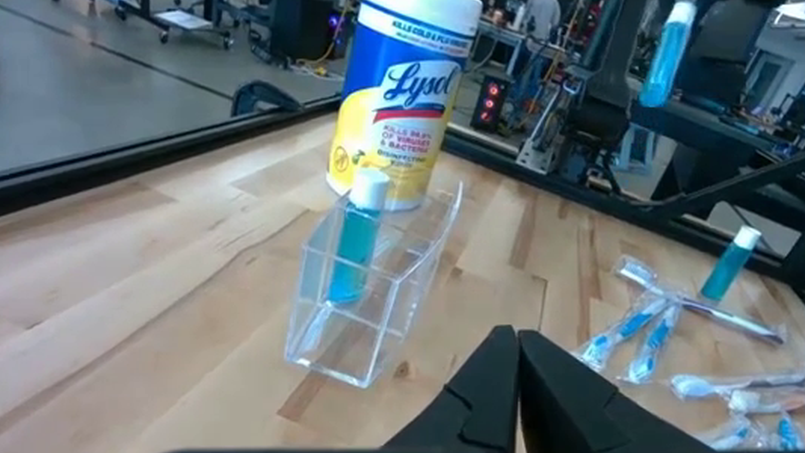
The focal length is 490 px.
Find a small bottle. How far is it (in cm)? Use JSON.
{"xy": [372, 181], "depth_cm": 31.8}
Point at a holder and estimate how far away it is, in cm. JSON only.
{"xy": [345, 335], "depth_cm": 32.1}
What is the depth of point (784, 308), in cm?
63.7
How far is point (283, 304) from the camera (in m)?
0.33
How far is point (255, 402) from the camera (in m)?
0.26
